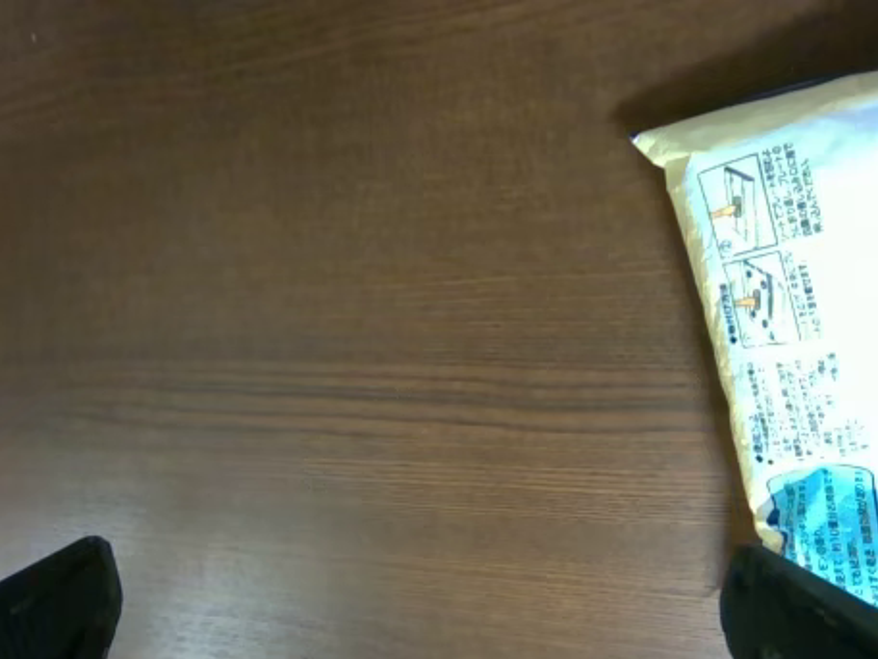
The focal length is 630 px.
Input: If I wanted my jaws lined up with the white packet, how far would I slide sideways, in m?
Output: 0.140m to the right
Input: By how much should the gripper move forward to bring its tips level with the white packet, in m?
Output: 0.133m
